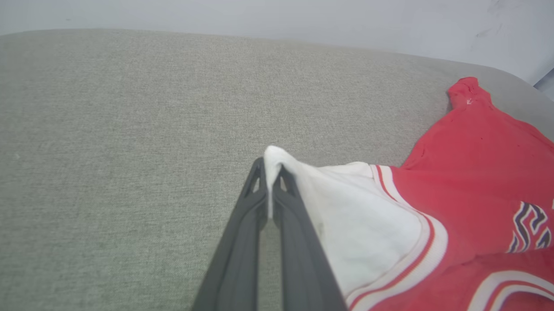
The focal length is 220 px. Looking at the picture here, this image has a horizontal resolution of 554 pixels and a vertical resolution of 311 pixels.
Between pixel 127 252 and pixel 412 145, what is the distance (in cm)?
26.8

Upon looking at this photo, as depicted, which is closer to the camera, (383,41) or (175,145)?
(175,145)

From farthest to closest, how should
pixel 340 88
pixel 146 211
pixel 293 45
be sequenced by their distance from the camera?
pixel 293 45 → pixel 340 88 → pixel 146 211

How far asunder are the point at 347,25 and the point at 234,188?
1.873 ft

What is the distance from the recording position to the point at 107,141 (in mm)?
179

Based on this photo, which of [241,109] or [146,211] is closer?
[146,211]

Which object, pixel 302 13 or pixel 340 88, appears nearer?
pixel 340 88

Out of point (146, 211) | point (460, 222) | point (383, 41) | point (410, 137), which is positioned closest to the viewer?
point (146, 211)

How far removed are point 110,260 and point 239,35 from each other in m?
0.544

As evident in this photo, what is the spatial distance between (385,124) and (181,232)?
229 millimetres

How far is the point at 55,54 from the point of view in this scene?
0.829ft

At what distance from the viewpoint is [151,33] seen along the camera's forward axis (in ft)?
1.060

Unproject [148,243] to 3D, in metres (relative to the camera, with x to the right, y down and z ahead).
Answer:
(-0.083, 0.057, 0.140)

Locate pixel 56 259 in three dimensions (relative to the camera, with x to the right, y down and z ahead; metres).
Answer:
(-0.134, 0.064, 0.127)

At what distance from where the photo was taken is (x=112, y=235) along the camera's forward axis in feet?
0.456

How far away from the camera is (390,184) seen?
180 mm

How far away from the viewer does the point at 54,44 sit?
270mm

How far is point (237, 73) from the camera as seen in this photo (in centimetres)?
26.8

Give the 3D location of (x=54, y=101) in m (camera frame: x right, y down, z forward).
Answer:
(-0.215, -0.052, 0.200)

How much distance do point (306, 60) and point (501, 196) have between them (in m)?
0.279

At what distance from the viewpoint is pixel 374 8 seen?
52.5 centimetres

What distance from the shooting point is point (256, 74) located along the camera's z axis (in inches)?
10.75

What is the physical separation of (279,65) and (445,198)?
0.804ft
